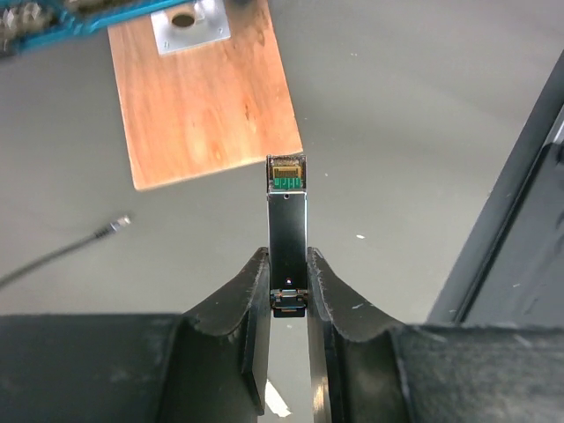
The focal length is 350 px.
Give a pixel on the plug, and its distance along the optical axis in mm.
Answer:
(288,221), 123 mm

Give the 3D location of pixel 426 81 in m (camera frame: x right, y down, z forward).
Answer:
(0.186, -0.173, 0.454)

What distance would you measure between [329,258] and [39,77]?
1.546 feet

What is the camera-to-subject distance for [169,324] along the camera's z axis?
0.03m

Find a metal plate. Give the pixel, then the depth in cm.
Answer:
[187, 25], 41.9 cm

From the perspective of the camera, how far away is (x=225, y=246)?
0.44 metres

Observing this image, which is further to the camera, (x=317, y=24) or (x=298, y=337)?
(x=317, y=24)

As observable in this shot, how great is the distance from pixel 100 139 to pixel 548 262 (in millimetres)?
595

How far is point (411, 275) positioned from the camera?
427mm

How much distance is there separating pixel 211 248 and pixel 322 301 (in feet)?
1.20

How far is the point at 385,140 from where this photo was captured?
447 mm

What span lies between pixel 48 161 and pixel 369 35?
18.41 inches

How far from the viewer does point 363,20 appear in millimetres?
467

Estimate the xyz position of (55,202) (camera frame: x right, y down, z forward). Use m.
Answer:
(-0.309, -0.013, 0.455)

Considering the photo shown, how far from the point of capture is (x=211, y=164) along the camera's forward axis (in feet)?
1.45

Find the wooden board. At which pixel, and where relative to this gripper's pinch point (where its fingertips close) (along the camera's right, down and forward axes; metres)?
[204,98], offset (-0.109, -0.169, 0.302)

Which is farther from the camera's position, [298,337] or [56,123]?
[56,123]

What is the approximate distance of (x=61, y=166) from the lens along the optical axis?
460 millimetres

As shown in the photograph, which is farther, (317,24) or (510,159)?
(317,24)

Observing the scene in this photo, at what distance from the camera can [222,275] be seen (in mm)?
435
